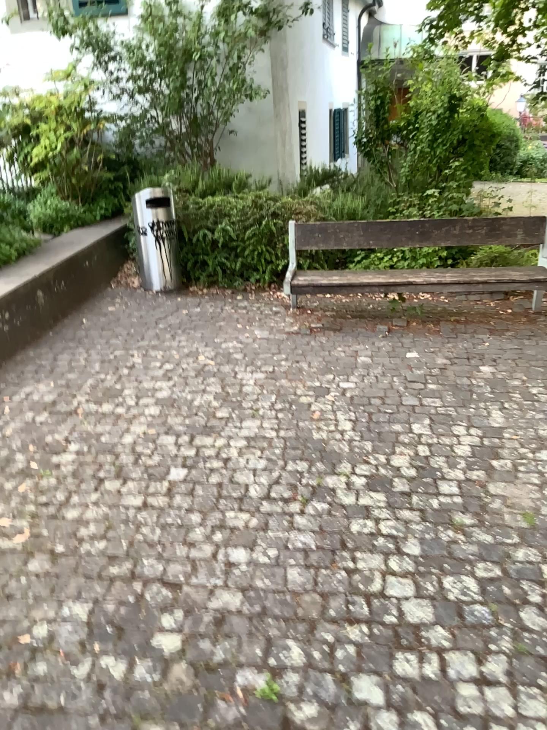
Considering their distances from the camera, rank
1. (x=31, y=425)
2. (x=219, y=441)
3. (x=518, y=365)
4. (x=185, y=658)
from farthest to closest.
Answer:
(x=518, y=365) > (x=31, y=425) > (x=219, y=441) > (x=185, y=658)

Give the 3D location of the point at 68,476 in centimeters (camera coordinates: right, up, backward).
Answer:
(-92, -51, -272)

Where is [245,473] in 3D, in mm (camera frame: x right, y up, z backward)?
(-132, -493, -2711)

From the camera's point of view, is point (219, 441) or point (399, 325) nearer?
point (219, 441)

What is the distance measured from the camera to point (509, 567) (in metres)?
2.09

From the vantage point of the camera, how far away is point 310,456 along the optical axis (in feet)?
9.30

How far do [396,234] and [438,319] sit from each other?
766mm

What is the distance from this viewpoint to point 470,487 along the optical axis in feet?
8.39

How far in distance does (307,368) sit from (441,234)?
5.75ft

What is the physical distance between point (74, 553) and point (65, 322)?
9.53 feet

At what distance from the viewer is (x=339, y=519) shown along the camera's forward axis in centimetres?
238

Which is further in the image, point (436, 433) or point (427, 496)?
point (436, 433)

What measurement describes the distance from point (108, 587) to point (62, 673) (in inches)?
13.7

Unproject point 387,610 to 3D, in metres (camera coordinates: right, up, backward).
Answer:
(0.36, -0.78, -1.92)

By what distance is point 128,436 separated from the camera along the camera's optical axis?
10.0 feet

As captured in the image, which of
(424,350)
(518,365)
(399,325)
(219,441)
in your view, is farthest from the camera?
(399,325)

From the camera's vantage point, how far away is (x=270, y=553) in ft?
7.21

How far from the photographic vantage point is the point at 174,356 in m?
4.07

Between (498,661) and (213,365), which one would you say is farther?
(213,365)

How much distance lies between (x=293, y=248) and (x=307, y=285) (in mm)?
407

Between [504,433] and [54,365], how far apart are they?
278 centimetres

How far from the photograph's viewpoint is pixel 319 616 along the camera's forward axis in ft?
6.26

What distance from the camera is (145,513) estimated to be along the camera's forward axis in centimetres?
244
